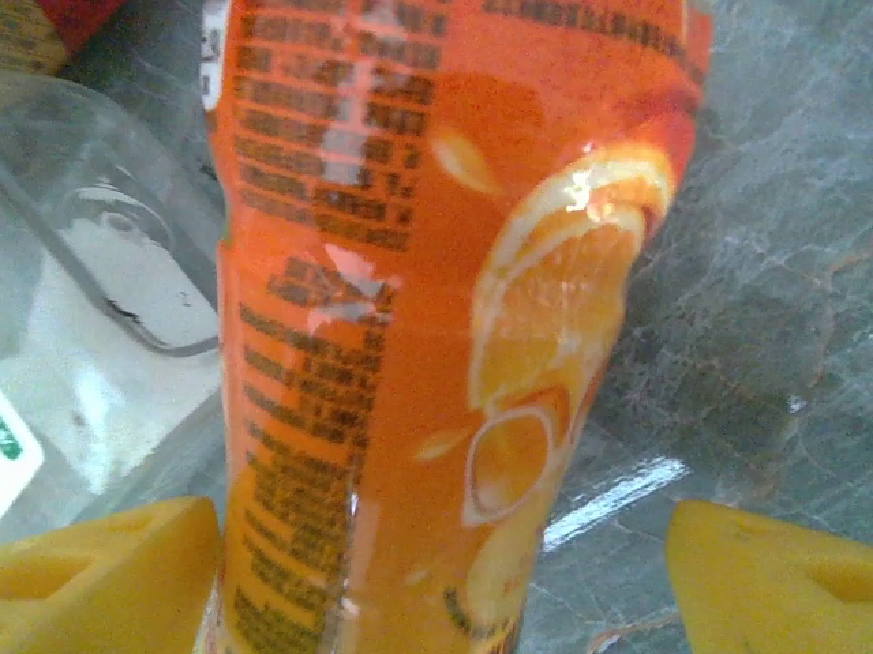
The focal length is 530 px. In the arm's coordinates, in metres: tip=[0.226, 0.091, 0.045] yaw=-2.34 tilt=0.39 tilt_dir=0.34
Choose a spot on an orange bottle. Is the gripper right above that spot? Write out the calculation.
Orange bottle: at (450, 173)
Where the gripper would land: (444, 522)
Offset right in the picture ≈ 0.010 m
Offset up in the picture ≈ 0.059 m
Picture right, in the arm's axes = (cos(yaw), sin(yaw)) = (cos(-2.34), sin(-2.34)) = (-0.696, -0.718)
Picture up, in the arm's axes = (-sin(yaw), cos(yaw)) = (0.718, -0.696)
Move = offset right × picture right + offset up × picture up = 0.010 × (-0.696, -0.718) + 0.059 × (0.718, -0.696) = (0.035, -0.048) m
Target = tip + move = (0.226, 0.091) + (0.035, -0.048) = (0.261, 0.043) m
Length of the move = √(0.035² + (-0.048)²) = 0.059 m
Lined up (within 0.02 m)? 0.059 ≥ 0.02, so no
